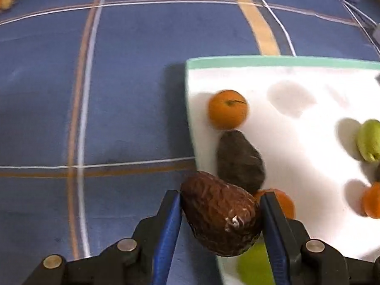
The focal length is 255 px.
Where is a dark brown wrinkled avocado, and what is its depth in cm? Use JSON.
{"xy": [220, 218], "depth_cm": 9.7}
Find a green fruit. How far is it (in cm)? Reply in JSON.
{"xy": [257, 265], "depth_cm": 14.8}
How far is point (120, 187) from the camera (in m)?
0.189
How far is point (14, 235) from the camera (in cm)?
14.7
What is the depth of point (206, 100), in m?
0.239
